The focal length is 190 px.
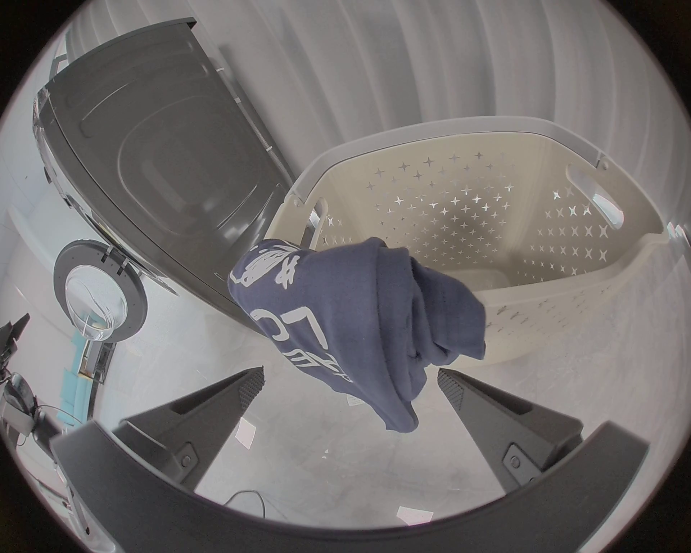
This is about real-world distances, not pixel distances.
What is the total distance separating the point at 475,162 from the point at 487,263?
0.263 meters

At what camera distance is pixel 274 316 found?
0.107m

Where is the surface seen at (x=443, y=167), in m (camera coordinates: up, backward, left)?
(0.167, -0.242, -0.150)

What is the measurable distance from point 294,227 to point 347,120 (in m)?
0.464

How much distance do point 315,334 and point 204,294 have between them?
32.1 centimetres

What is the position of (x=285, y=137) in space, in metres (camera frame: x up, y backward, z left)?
(0.444, -0.497, 0.194)

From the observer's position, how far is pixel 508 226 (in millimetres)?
285

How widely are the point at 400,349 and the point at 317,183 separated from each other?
23.2cm

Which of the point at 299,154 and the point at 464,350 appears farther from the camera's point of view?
the point at 299,154

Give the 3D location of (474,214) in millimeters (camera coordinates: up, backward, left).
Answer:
(114, -294, -239)

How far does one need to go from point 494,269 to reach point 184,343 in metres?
1.240

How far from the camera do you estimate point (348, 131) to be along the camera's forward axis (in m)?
0.457

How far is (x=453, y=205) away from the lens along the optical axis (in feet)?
0.956

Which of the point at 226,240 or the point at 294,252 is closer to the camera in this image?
the point at 294,252

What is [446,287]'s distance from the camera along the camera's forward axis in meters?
0.093

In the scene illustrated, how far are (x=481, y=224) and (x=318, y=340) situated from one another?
0.373m

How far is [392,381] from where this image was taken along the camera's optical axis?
0.105 m

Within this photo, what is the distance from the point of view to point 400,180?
0.275 metres

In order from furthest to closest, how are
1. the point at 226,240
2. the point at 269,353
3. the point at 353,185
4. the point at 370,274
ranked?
the point at 269,353, the point at 226,240, the point at 353,185, the point at 370,274

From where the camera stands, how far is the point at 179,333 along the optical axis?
76.0 cm

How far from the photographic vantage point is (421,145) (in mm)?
223

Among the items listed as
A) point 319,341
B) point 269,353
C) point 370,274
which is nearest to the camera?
point 370,274

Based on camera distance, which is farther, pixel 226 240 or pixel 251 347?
pixel 251 347
